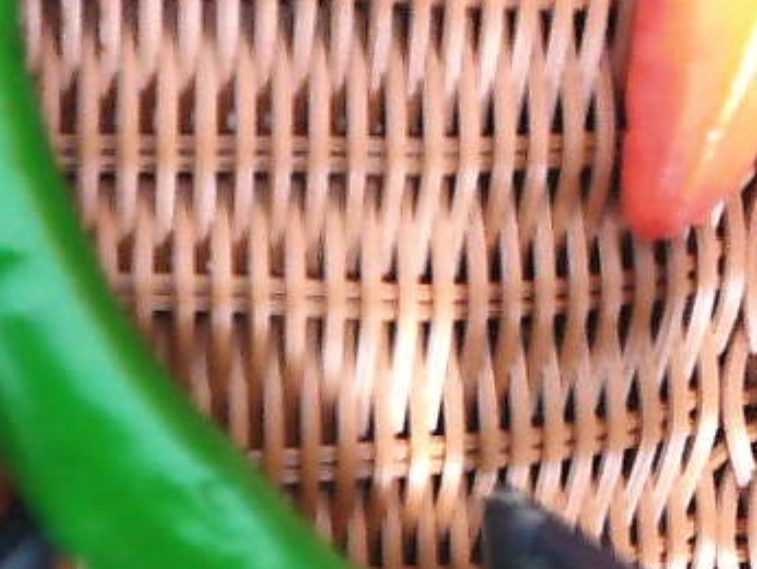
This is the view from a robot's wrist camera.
Measure how far the pepper seen at (x=82, y=427) is from the gripper's fingertips. Measure in mm. 35 mm
